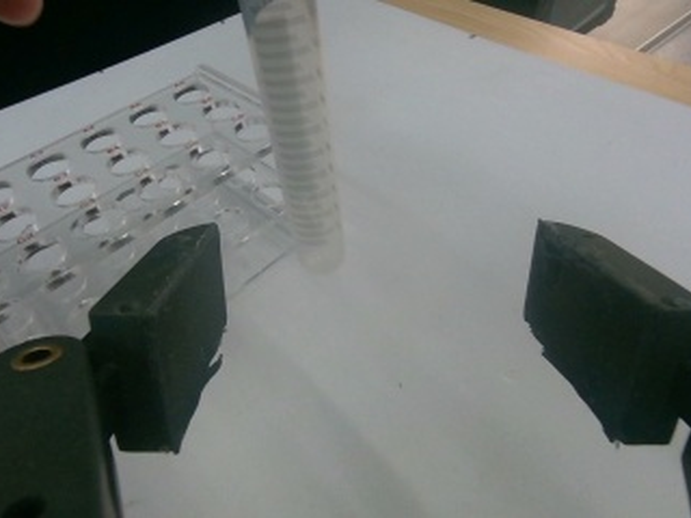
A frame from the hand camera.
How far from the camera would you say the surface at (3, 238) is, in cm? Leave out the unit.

16.9

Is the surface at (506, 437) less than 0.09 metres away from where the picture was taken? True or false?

false

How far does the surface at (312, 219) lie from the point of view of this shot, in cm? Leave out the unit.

13.3

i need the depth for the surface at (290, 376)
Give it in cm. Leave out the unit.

20.2

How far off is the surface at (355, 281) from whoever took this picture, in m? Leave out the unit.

0.234

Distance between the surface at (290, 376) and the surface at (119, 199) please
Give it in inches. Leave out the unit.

3.9

